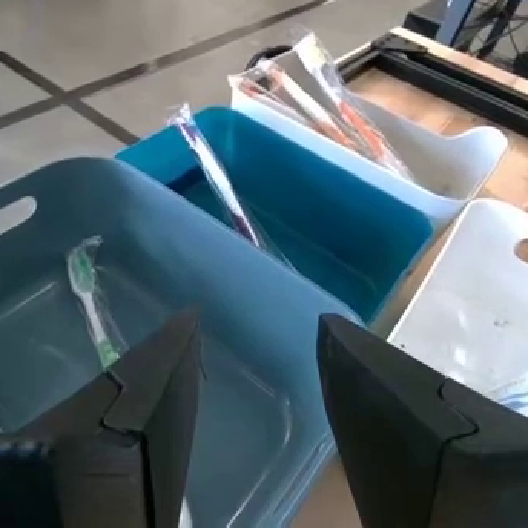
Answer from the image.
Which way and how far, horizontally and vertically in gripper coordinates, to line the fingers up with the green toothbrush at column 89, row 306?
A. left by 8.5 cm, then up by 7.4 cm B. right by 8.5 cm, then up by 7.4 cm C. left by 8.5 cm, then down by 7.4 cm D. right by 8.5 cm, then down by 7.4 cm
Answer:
C
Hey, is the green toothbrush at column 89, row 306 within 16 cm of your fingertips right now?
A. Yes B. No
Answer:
B
